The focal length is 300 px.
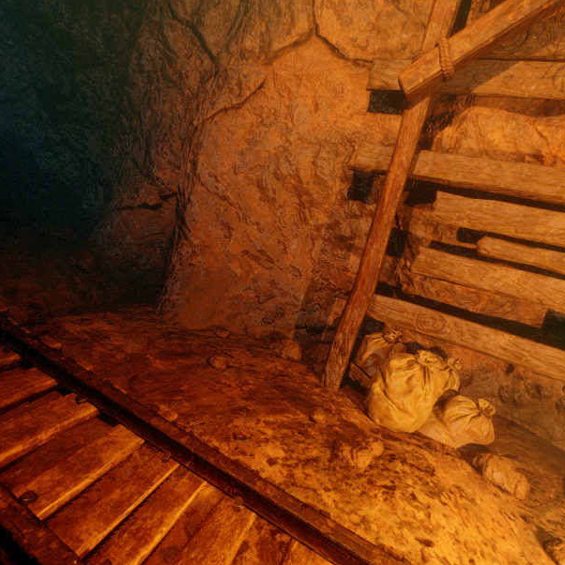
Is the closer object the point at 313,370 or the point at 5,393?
the point at 5,393

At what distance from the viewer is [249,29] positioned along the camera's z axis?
344 cm

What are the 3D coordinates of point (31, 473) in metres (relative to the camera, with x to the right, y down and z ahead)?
(-1.26, 0.96, 1.45)

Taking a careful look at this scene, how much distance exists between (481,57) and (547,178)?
3.62 feet

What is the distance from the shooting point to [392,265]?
3.43 meters

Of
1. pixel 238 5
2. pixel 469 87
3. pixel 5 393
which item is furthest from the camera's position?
pixel 238 5

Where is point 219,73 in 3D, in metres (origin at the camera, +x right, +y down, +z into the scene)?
(-0.76, -2.49, 3.63)

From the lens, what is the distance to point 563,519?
219 cm

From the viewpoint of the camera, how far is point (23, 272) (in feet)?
11.1

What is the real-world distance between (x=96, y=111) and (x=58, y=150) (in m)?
1.30

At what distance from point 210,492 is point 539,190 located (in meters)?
3.12

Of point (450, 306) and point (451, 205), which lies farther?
point (450, 306)

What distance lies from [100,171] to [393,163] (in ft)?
15.4

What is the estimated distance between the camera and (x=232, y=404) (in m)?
2.35

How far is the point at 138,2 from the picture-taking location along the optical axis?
164 inches

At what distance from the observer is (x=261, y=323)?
12.5 feet

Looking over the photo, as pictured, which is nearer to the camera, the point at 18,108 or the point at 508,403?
the point at 508,403

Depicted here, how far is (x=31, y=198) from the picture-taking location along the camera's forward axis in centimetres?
478

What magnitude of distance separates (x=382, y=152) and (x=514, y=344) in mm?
2026

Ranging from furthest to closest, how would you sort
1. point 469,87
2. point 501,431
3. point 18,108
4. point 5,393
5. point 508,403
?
point 18,108 > point 508,403 > point 501,431 > point 469,87 > point 5,393

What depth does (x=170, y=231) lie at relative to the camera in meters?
4.31

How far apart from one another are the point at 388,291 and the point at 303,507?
2.56m

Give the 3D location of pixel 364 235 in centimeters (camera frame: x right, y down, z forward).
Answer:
(93, -53, 344)
